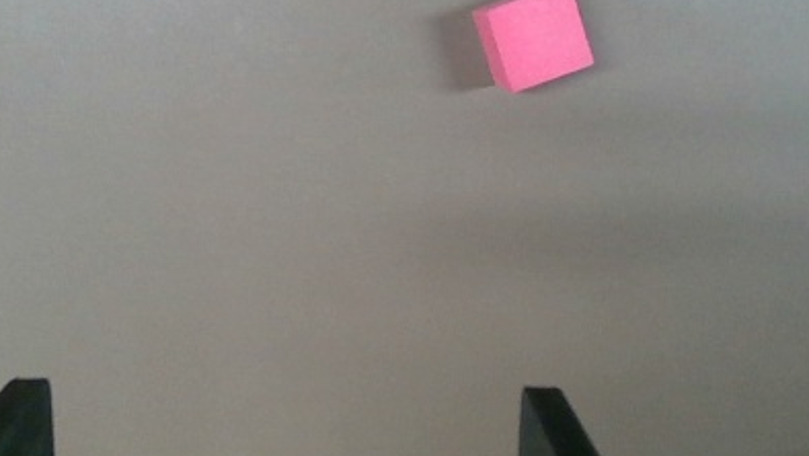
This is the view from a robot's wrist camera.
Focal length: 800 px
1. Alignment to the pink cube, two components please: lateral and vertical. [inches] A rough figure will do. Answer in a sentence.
Lining the jaws up with the pink cube requires a translation of 6 inches to the right and 4 inches up.
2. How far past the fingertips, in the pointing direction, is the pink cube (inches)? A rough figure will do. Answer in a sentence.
Only counting the approach direction, the pink cube is forward of the fingertip plane by 15 inches.
